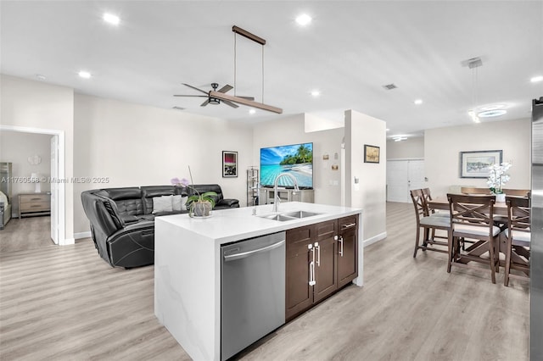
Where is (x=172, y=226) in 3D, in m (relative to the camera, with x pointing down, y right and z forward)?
(0.36, -0.77, 2.07)

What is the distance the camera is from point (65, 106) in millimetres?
4617

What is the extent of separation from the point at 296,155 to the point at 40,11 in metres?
5.20

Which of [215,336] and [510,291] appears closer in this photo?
[215,336]

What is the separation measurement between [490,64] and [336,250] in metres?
3.30

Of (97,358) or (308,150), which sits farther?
(308,150)

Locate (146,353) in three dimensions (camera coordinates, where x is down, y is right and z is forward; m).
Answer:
(1.23, -0.88, 1.86)

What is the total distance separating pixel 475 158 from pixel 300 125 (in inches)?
205

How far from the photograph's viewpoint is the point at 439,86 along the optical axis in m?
4.42

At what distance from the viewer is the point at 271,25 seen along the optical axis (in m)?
2.65

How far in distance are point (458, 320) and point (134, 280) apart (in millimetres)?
3368

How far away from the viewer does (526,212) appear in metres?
2.79

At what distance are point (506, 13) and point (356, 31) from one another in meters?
1.31

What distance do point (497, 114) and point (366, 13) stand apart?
464 centimetres

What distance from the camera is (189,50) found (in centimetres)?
320

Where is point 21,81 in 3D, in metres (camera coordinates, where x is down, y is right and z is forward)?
(-1.58, -3.98, 4.21)

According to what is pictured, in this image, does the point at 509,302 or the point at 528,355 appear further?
the point at 509,302

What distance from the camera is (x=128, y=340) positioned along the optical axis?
6.63 feet

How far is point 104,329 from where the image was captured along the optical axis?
216cm

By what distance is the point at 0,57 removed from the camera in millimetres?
3418

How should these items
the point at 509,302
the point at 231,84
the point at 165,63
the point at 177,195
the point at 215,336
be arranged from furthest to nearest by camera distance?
1. the point at 177,195
2. the point at 231,84
3. the point at 165,63
4. the point at 509,302
5. the point at 215,336

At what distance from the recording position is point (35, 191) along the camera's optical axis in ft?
25.0

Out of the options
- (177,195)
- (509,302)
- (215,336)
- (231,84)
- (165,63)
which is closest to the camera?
(215,336)
